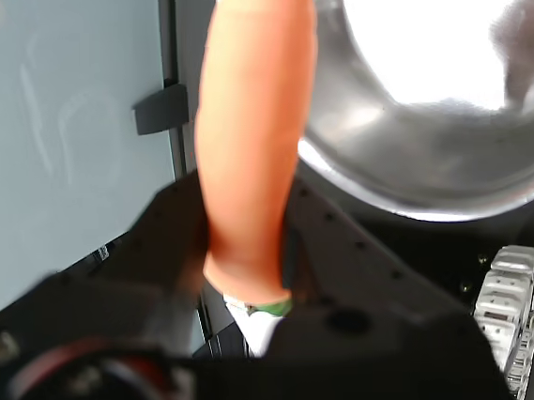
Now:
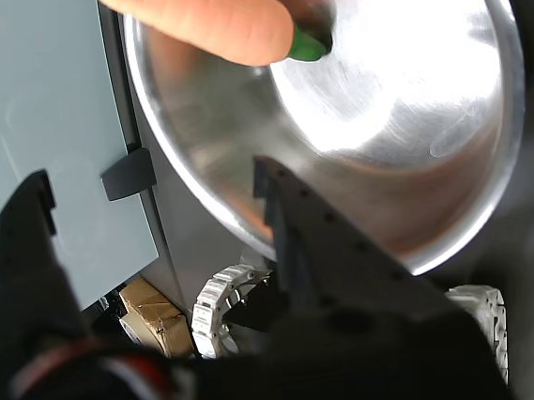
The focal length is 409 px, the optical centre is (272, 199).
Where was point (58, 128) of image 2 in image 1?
[95, 53]
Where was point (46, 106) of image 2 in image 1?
[85, 29]
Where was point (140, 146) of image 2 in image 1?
[177, 82]
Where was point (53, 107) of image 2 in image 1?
[92, 31]
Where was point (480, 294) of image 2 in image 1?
[532, 253]
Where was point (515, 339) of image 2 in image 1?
out of view
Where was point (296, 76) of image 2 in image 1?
[372, 18]
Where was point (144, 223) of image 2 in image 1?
[168, 161]
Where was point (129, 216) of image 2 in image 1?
[154, 154]
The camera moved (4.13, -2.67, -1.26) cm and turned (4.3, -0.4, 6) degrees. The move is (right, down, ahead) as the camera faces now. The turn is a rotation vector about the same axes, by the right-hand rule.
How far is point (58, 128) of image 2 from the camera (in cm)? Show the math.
Same point in image 1: (95, 53)
Lens distortion: too large to triangulate
Estimated depth ~ 40.2 cm
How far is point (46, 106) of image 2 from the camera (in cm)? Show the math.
Same point in image 1: (85, 29)
Lens distortion: too large to triangulate
Estimated depth ~ 38.3 cm
